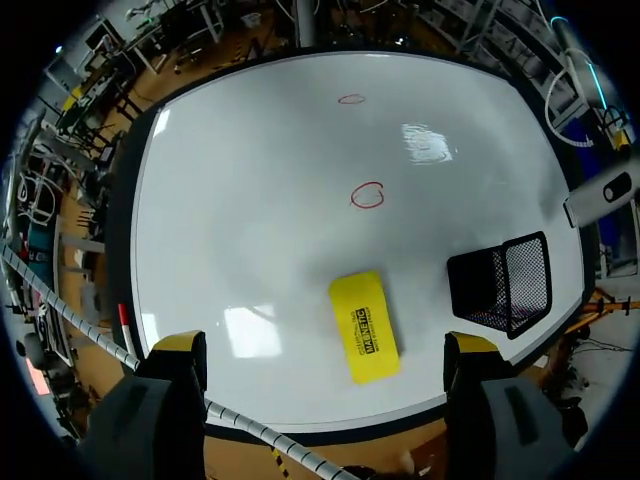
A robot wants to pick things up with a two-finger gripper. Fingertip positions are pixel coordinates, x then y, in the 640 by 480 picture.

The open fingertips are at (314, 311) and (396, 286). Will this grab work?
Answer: Yes

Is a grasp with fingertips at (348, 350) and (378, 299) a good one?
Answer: No

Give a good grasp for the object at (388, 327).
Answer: [[330, 335], [396, 316]]

